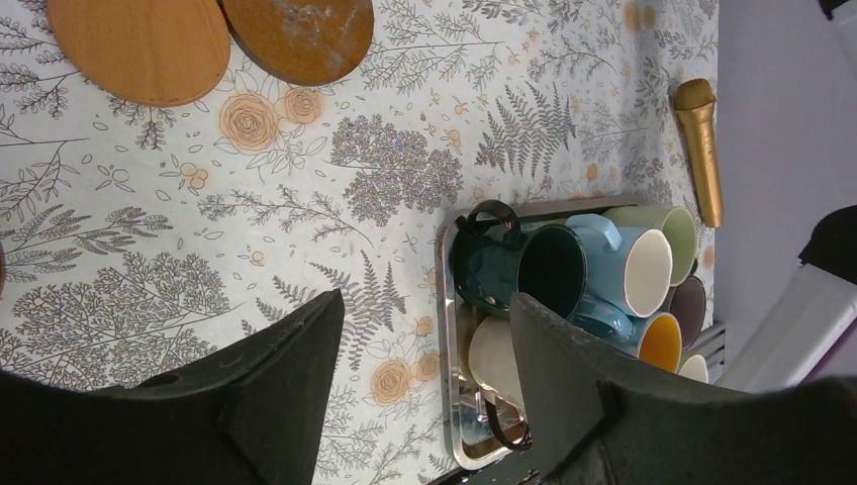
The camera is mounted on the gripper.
Operator: Right or left? Which way must the brown coaster located at 147,45 be moved for it to appear horizontally centred in the photo?
Robot: right
Operator: Is the gripper to the left or right of the dark green cup located at 509,260 in the image?
Robot: left
Operator: To get to the brown coaster located at 147,45, does the dark green cup located at 509,260 need to travel up or down in the frame?
Robot: up
Operator: Would the fingertips end up beyond the dark green cup located at 509,260 if the gripper moved forward exactly 300 millimeters? Answer yes or no.
Robot: Yes.
